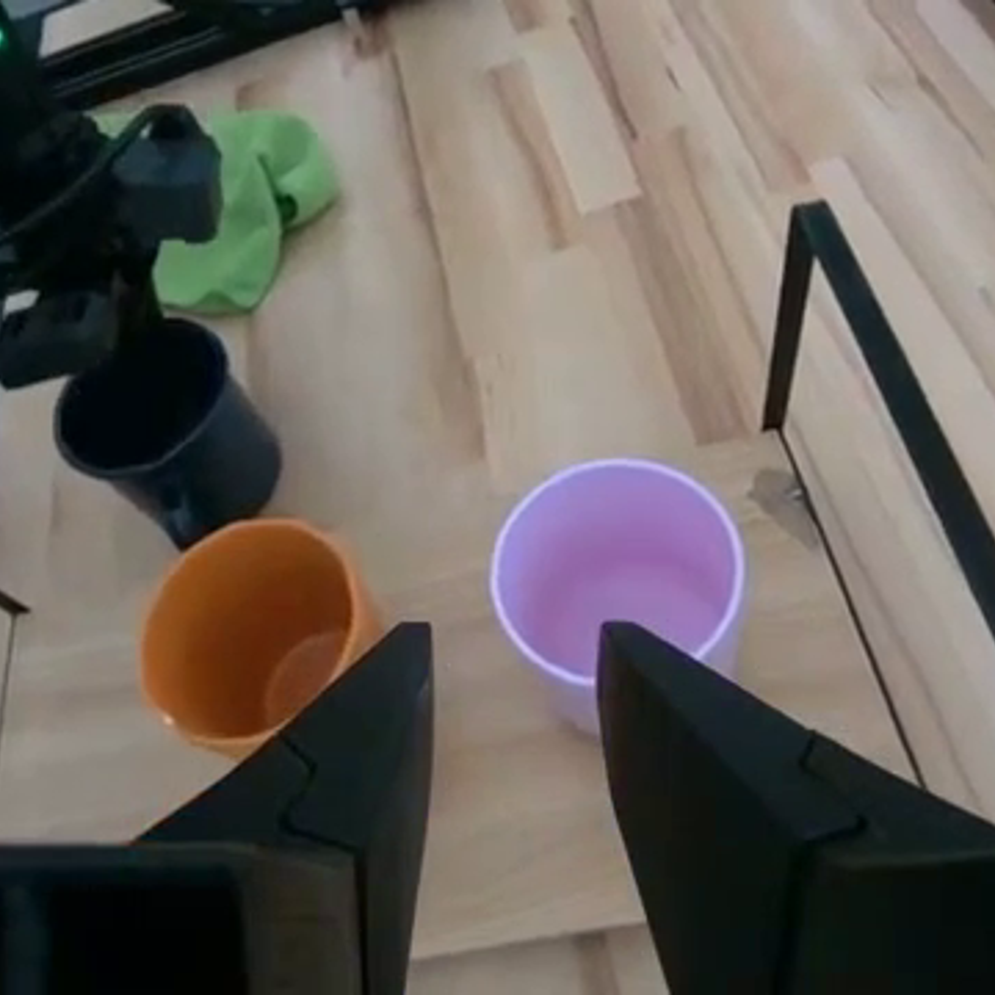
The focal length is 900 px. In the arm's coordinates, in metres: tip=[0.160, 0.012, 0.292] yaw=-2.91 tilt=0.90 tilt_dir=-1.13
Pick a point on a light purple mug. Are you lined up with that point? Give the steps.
Light purple mug: pixel (620, 551)
Spot straight below the gripper: (653, 909)
Offset right in the image ~ 0.003 m
Offset up in the image ~ 0.128 m
Image right, in the arm's axes = (cos(yaw), sin(yaw)) = (cos(-2.91), sin(-2.91)) = (-0.973, -0.230)
Image up, in the arm's axes = (-sin(yaw), cos(yaw)) = (0.230, -0.973)
Move = offset right * image right + offset up * image up = 0.003 * (-0.973, -0.230) + 0.128 * (0.230, -0.973) = (0.027, -0.125) m
New position = tip + move = (0.160, 0.012) + (0.027, -0.125) = (0.187, -0.113) m
Distance to move = sqrt(0.027**2 + (-0.125)**2) = 0.128 m
Lined up (within 0.02 m)? 0.128 >= 0.02, so no
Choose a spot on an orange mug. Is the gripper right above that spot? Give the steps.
Orange mug: pixel (263, 617)
Spot straight below the gripper: (653, 909)
Offset right in the image ~ -0.148 m
Offset up in the image ~ 0.110 m
Image right, in the arm's axes = (cos(yaw), sin(yaw)) = (cos(-2.91), sin(-2.91)) = (-0.973, -0.230)
Image up, in the arm's axes = (-sin(yaw), cos(yaw)) = (0.230, -0.973)
Move = offset right * image right + offset up * image up = -0.148 * (-0.973, -0.230) + 0.110 * (0.230, -0.973) = (0.169, -0.073) m
New position = tip + move = (0.160, 0.012) + (0.169, -0.073) = (0.329, -0.061) m
Distance to move = sqrt(0.169**2 + (-0.073)**2) = 0.184 m
Lined up (within 0.02 m)? 0.184 >= 0.02, so no
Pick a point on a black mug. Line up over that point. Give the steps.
Black mug: pixel (164, 432)
Spot straight below the gripper: (653, 909)
Offset right in the image ~ -0.244 m
Offset up in the image ~ 0.250 m
Image right, in the arm's axes = (cos(yaw), sin(yaw)) = (cos(-2.91), sin(-2.91)) = (-0.973, -0.230)
Image up, in the arm's axes = (-sin(yaw), cos(yaw)) = (0.230, -0.973)
Move = offset right * image right + offset up * image up = -0.244 * (-0.973, -0.230) + 0.250 * (0.230, -0.973) = (0.295, -0.187) m
New position = tip + move = (0.160, 0.012) + (0.295, -0.187) = (0.455, -0.175) m
Distance to move = sqrt(0.295**2 + (-0.187)**2) = 0.349 m
Already lined up (within 0.02 m)? 0.349 >= 0.02, so no
